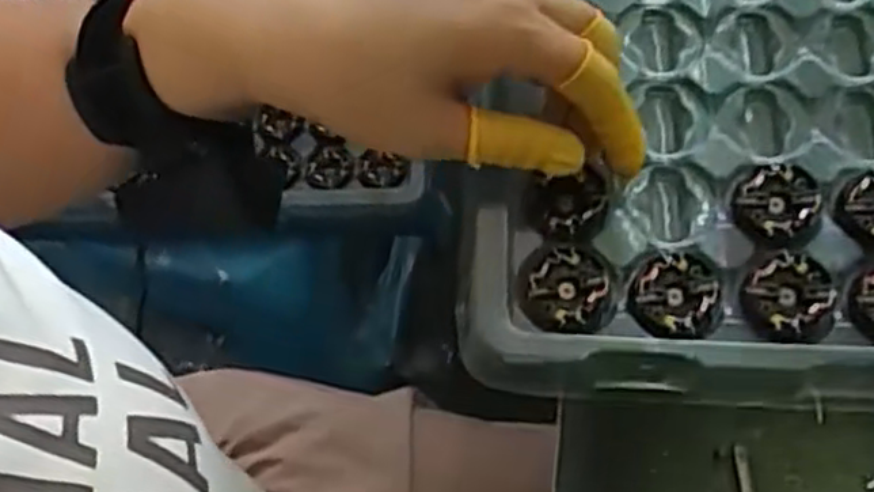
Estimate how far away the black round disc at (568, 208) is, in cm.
34.2
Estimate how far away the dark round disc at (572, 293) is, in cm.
33.1
